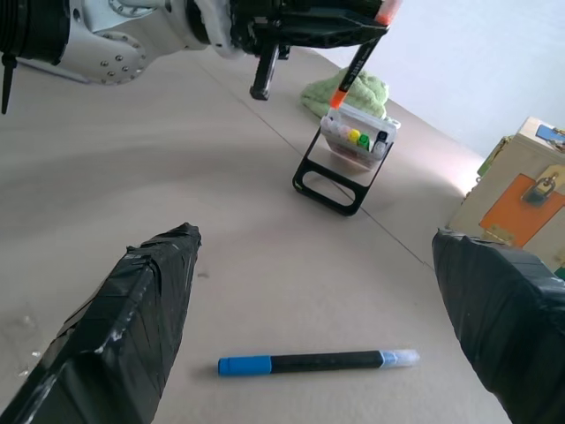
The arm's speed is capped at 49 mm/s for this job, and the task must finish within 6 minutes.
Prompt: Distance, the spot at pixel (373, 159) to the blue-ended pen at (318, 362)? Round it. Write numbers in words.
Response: Twenty-three centimetres.

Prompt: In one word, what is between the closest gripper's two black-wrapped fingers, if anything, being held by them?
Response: nothing

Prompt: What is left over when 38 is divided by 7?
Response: The remainder is 3.

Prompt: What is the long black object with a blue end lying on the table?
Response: a marker pen

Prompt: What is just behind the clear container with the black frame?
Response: a green cloth

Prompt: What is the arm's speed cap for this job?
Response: The arm's speed is capped at 49 mm/s.

